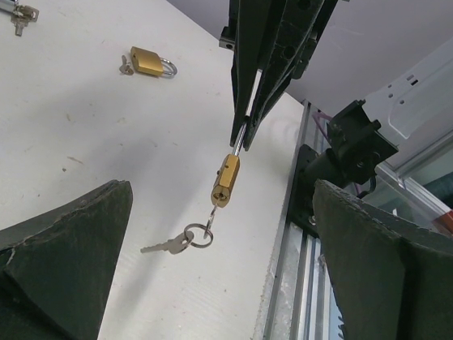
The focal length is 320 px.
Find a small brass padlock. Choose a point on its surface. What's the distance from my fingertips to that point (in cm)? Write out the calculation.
Where the fingertips would meet: pixel (220, 187), depth ≈ 14.9 cm
Small brass padlock: pixel (147, 62), depth ≈ 46.2 cm
Ahead = object depth - fingertip depth = 46.2 - 14.9 = 31.3 cm
Right of the fingertips ≈ -10.6 cm
Down from the fingertips ≈ -14.4 cm
Straight-line distance = sqrt(ahead^2 + right^2 + down^2) = sqrt(31.3^2 + (-10.6)^2 + (-14.4)^2) = 36.0 cm
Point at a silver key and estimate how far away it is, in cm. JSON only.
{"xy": [173, 248], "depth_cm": 29.2}
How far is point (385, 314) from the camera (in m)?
0.082
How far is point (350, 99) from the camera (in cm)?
73.4
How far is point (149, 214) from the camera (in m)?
0.315
